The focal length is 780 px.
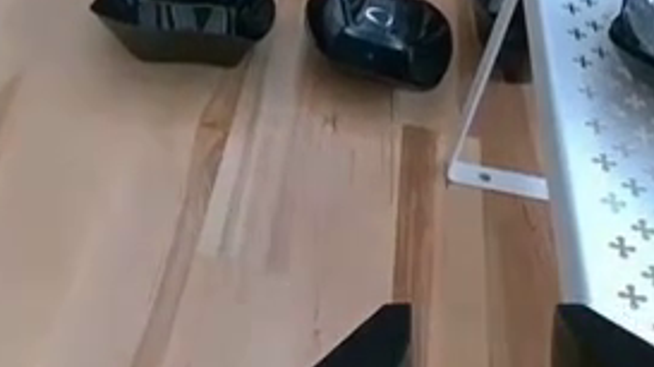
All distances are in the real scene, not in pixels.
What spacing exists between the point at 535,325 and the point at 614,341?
0.268m

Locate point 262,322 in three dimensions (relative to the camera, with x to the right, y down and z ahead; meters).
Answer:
(-0.026, 0.058, 0.324)

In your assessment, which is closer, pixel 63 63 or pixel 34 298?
pixel 34 298

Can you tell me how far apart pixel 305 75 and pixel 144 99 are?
0.089 metres

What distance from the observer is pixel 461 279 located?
0.354 meters

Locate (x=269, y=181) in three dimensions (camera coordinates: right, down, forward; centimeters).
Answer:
(-2.6, -0.1, 37.9)

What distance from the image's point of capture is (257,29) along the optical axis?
0.408m

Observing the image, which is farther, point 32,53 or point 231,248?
point 32,53

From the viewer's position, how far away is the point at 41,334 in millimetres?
306

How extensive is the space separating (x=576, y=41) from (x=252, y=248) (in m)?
0.168

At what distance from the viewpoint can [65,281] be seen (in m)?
0.324

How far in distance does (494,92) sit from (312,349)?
0.212 metres

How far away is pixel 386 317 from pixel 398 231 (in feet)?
0.889

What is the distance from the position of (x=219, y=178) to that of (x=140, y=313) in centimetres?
8.2

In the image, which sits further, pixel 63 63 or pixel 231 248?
pixel 63 63

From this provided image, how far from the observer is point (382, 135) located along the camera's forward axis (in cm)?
41.4

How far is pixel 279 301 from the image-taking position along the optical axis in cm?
33.3

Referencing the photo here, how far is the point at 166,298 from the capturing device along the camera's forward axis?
0.326 m

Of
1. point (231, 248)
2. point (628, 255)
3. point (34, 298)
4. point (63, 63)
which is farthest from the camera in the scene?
point (63, 63)

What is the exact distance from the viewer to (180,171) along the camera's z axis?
0.375 metres

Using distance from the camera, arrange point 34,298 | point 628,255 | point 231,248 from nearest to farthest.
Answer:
1. point 628,255
2. point 34,298
3. point 231,248

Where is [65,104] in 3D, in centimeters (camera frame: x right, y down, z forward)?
(-12.5, -3.8, 39.4)

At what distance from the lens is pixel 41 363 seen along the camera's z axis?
0.298 metres
